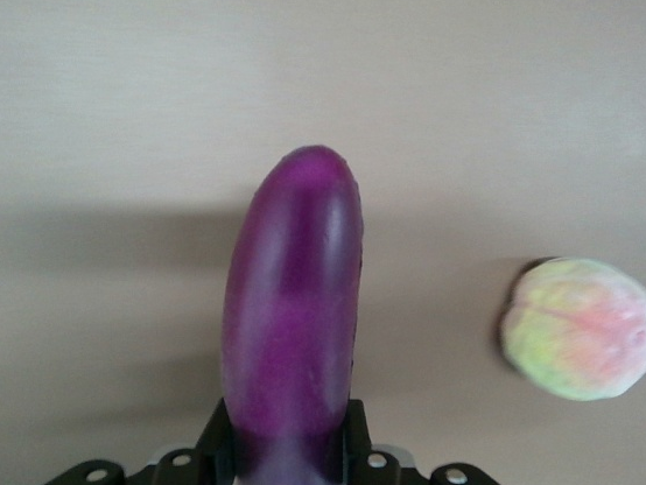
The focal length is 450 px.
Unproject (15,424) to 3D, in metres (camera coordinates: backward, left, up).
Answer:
(-0.212, 0.148, -0.088)

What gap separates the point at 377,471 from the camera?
0.111 m

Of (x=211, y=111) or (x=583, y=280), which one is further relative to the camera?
(x=583, y=280)

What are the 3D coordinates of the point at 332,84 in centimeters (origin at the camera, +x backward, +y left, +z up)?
(-22.8, -0.5, 7.9)

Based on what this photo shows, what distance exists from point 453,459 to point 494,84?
23.5 cm

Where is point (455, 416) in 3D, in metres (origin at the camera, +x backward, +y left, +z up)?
(-0.287, -0.085, -0.112)

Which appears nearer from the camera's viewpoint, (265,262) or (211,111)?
(265,262)

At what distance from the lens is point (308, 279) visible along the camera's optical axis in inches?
4.49

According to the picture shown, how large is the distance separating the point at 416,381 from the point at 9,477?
0.722ft

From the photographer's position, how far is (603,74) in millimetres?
274

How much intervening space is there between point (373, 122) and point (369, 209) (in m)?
0.045

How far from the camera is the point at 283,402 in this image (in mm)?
120

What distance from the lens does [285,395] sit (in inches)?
4.70

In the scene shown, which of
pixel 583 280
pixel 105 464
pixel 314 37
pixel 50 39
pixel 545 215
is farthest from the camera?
pixel 545 215

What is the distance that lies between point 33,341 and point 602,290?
0.286m

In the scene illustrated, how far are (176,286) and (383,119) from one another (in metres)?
0.136

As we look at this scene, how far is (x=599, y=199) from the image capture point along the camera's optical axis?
0.291m

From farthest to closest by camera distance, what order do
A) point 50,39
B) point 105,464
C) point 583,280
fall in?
point 583,280 > point 50,39 > point 105,464

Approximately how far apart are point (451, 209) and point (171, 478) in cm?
20.4

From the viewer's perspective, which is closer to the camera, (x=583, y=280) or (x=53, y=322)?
(x=53, y=322)

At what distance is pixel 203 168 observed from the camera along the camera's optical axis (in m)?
0.217

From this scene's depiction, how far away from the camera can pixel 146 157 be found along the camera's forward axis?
0.686 ft

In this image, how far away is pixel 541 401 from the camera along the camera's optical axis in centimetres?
30.7
